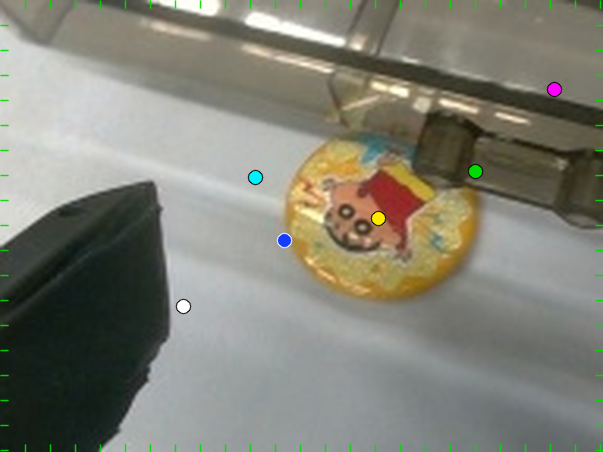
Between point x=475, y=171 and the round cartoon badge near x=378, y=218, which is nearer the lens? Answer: point x=475, y=171
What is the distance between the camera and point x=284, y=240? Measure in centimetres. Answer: 16.5
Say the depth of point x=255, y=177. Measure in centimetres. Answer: 17.2
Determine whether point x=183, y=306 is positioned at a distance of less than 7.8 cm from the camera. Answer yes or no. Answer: No.
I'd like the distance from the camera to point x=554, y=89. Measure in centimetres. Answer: 16.5
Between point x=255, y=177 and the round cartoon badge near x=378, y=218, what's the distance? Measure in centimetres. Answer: 3.5
